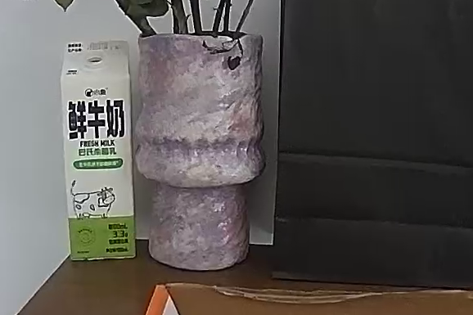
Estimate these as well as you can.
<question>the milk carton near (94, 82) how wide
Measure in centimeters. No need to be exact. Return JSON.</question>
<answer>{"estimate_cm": 7}</answer>
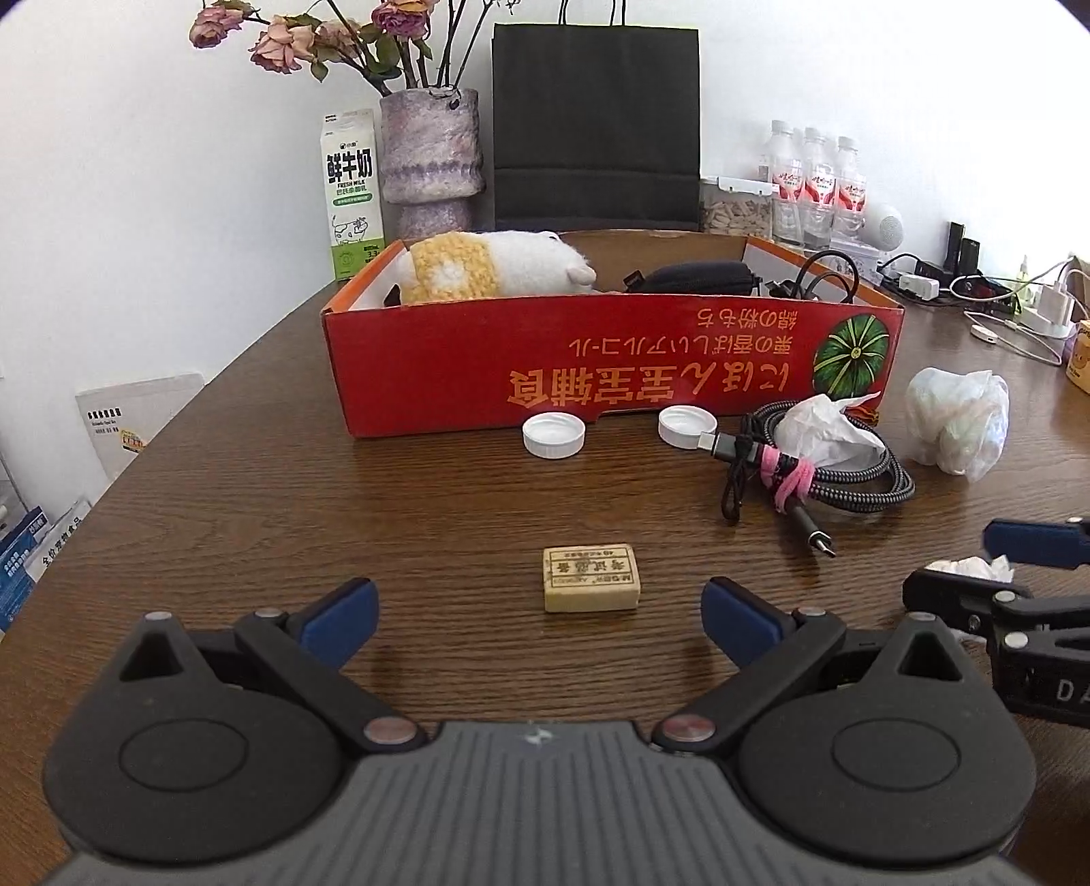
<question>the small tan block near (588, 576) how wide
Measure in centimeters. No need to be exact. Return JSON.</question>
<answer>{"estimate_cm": 3}</answer>
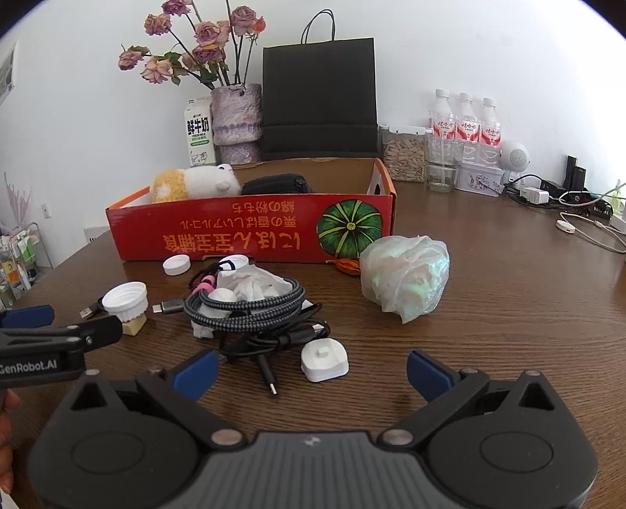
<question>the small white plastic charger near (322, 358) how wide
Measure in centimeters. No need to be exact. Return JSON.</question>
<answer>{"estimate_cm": 3}</answer>
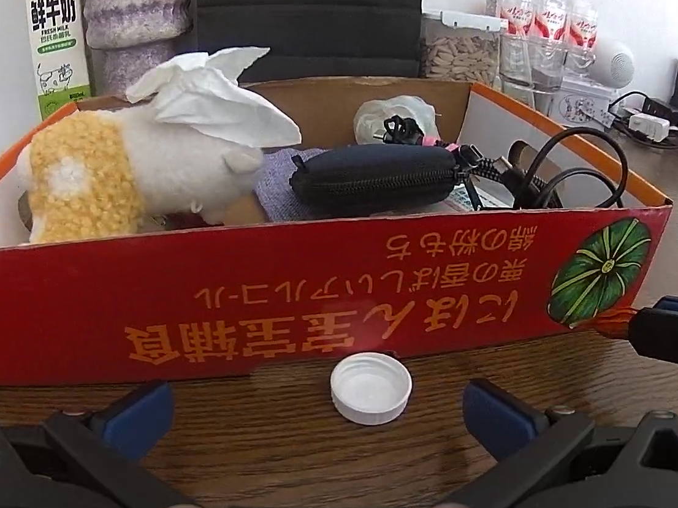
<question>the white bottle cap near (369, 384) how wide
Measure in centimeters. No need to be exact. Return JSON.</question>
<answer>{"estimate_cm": 3}</answer>
